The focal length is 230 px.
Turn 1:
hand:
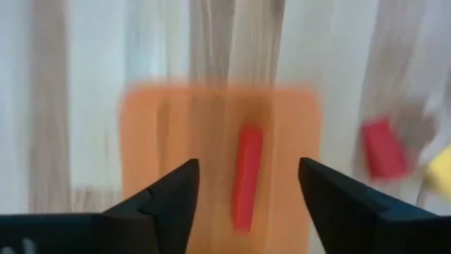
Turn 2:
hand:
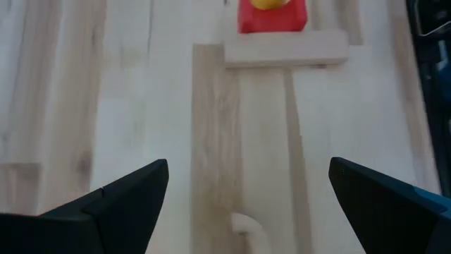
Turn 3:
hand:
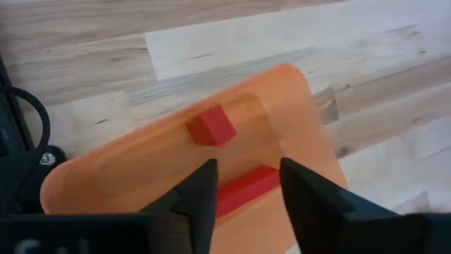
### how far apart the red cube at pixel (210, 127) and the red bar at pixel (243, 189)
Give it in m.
0.065

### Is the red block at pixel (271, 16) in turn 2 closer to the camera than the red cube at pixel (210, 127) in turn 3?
No.

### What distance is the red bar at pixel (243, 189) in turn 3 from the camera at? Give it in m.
0.201

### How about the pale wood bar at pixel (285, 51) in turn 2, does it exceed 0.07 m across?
No.

